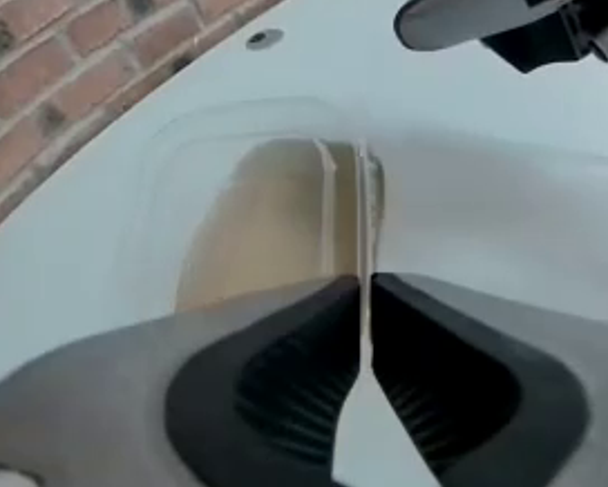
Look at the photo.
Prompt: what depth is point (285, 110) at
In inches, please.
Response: 13.4 in

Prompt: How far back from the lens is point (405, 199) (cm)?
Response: 26.1 cm

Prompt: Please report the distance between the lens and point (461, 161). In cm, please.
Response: 26.1 cm

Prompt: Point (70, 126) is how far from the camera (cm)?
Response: 37.7 cm

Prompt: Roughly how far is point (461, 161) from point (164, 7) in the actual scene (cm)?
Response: 42.3 cm

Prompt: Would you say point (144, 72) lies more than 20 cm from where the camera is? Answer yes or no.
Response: yes

